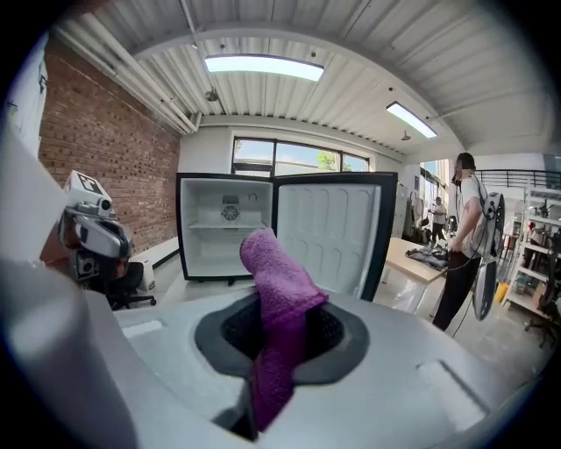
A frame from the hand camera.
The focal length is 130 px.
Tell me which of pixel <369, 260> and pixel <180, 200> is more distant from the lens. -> It would be pixel <180, 200>.
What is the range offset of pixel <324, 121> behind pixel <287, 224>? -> It's 68.7 inches deeper.
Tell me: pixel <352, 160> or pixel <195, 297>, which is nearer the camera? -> Pixel <195, 297> is nearer.
